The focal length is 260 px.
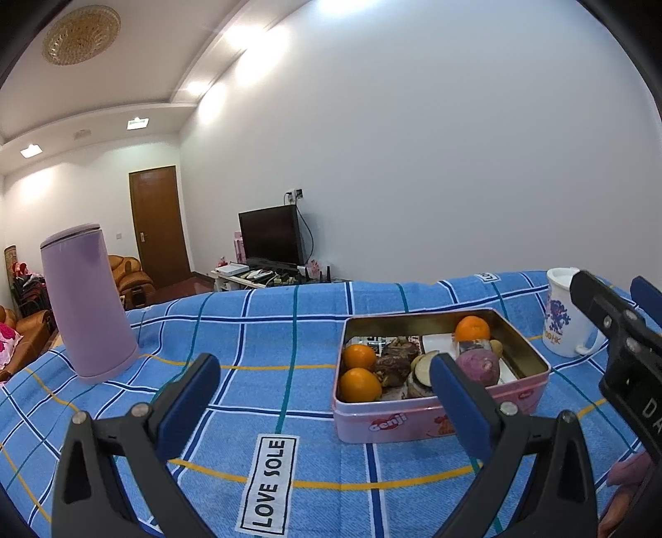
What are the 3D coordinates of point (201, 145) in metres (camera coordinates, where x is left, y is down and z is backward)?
(1.686, -1.916, -2.861)

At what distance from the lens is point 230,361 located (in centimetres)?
31.8

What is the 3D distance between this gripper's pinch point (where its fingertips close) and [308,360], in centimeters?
18.8

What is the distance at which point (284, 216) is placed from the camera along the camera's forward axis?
5.921 ft

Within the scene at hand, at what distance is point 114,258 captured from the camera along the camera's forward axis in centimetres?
286.6

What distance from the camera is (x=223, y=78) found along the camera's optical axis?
7.060ft

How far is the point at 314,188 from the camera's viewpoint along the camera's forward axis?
171.3cm

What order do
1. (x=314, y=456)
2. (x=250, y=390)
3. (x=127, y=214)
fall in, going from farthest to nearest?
(x=127, y=214) → (x=250, y=390) → (x=314, y=456)

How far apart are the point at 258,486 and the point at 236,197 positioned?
270.5cm

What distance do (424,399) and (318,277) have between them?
1487 millimetres

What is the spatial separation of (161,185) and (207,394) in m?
4.739

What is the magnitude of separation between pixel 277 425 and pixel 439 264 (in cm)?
126.4

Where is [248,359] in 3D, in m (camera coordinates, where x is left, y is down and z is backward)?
(0.100, 0.102, -0.319)

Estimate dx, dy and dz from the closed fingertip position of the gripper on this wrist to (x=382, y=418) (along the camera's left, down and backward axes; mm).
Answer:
(-45, 68, -39)

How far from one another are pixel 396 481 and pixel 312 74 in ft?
6.866

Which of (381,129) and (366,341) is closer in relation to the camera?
(366,341)

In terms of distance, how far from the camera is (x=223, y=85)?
219.6cm

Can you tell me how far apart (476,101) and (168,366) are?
1.481 metres

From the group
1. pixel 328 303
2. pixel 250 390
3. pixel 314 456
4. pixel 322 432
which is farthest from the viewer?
pixel 328 303

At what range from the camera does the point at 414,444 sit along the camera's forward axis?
16.9 centimetres

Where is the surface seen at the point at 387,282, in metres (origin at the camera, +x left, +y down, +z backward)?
(-0.395, -0.007, -1.510)

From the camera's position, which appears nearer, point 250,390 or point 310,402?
point 310,402

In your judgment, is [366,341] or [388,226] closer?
[366,341]

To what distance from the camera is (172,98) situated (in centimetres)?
239.6

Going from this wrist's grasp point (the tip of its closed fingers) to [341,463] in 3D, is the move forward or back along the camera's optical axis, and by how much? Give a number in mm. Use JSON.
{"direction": "forward", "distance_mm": 31}

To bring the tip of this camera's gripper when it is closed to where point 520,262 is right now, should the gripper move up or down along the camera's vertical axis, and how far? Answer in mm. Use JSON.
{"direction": "up", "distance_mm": 134}

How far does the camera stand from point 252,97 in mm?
1894
